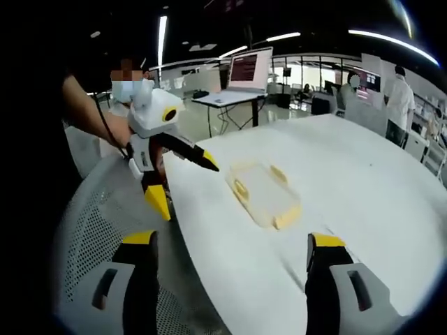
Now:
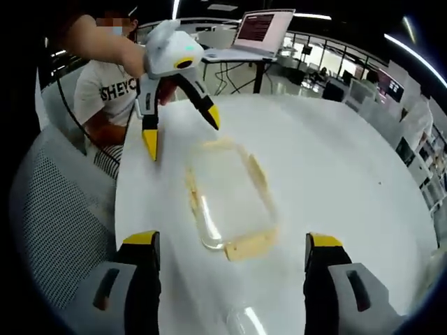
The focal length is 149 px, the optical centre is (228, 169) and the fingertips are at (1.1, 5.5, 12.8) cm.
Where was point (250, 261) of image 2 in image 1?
[289, 227]
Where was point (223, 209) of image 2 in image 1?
[263, 201]
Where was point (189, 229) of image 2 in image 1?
[245, 219]
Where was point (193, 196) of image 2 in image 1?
[242, 196]
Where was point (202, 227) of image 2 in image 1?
[254, 214]
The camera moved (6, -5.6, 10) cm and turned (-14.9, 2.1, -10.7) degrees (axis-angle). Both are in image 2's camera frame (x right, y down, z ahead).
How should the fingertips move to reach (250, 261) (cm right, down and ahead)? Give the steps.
Same point in image 1: (289, 227)
Lens distortion: large, but it has little effect on this depth
Without the rotation = (289, 227) rotated by (14.9, -2.1, 10.7) degrees = (271, 194)
Parallax in y = 194 - 261 = -67 px
Pixels from centre = 194 - 169 = 25 px
Depth = (focal length * move down - pixels from centre * move ahead) / parallax = (149 * (-5.6) - 25 * 10) / (-67) = (-834.4 - 250) / (-67) = -1084.4 / (-67) = 16.2 cm
Right of the camera ~ 2.8 cm
Down from the camera ~ 11.7 cm
Offset = (right, down, depth) - fingertips = (2.8, 11.7, 16.2) - (1.1, 5.5, 12.8) = (1.7, 6.2, 3.4) cm
Is that point where the fingertips would close? no
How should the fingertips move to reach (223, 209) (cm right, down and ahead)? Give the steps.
Same point in image 1: (263, 201)
Lens distortion: small
Without the rotation = (263, 201) rotated by (14.9, -2.1, 10.7) degrees = (254, 167)
Parallax in y = 167 - 209 = -42 px
Pixels from centre = 167 - 169 = -2 px
Depth = (focal length * move down - pixels from centre * move ahead) / parallax = (149 * (-5.6) - (-2) * 10) / (-42) = (-834.4 - (-20)) / (-42) = -814.4 / (-42) = 19.4 cm
Right of the camera = (x - centre x) * depth / focal length = (223 - 228) * 19.4 / 149 = -0.7 cm
Down from the camera = (y - centre y) * depth / focal length = (209 - 169) * 19.4 / 149 = 5.2 cm
Offset = (right, down, depth) - fingertips = (-0.7, 5.2, 19.4) - (1.1, 5.5, 12.8) = (-1.8, -0.3, 6.6) cm
Is that point where the fingertips would close? no
